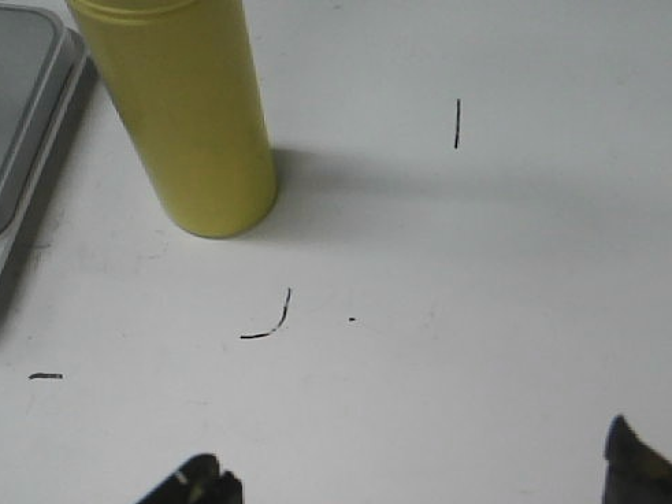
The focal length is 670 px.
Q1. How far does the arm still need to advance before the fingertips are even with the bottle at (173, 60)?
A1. Approximately 17.3 cm.

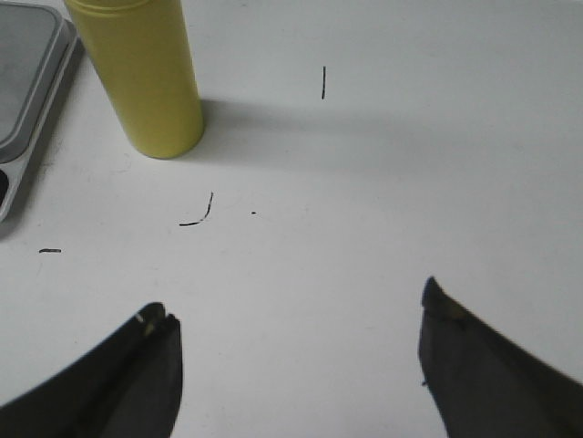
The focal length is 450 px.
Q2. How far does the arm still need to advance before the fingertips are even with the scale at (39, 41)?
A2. Approximately 28.4 cm.

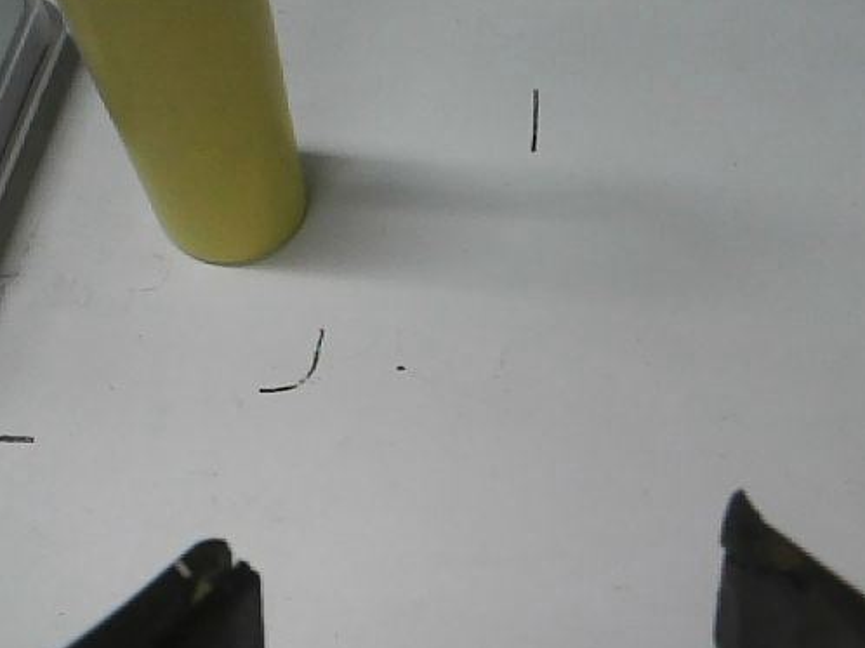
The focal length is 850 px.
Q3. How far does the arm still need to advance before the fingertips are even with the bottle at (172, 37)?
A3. Approximately 17.2 cm.

